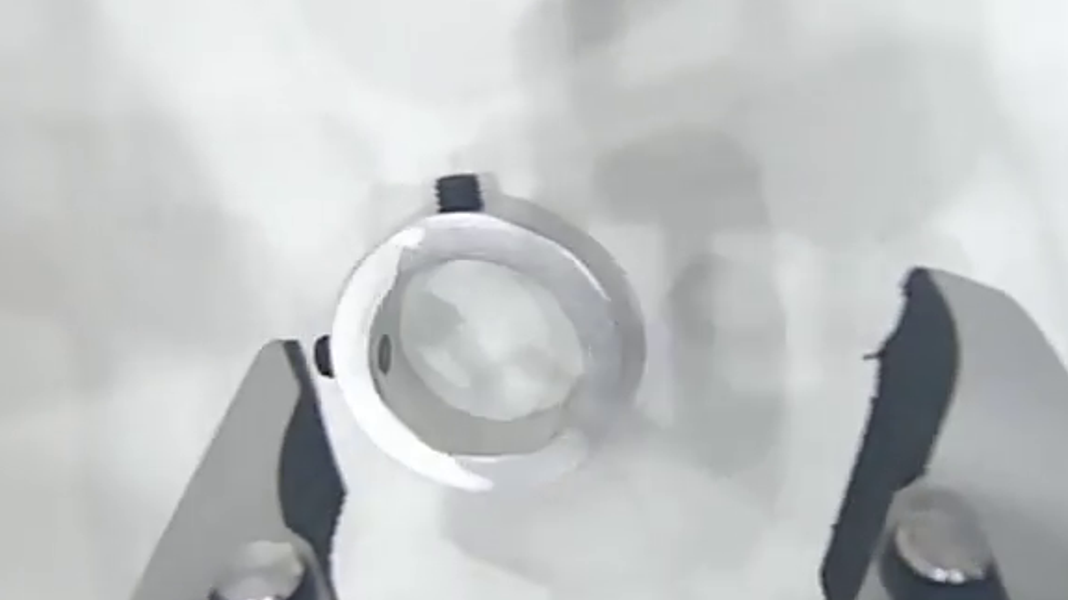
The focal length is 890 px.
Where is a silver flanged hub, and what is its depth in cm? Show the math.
Pixel: (396, 396)
Edges: (382, 243), (591, 447)
Size in the image = sqrt((591 - 382)^2 + (447 - 243)^2) = 292 px
Actual size: about 5.0 cm
Depth = focal length * actual size / size in the image = 890 * 5.0 / 292 = 15.2 cm
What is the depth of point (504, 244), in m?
0.146
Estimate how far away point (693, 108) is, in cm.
14.2
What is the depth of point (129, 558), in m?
0.188
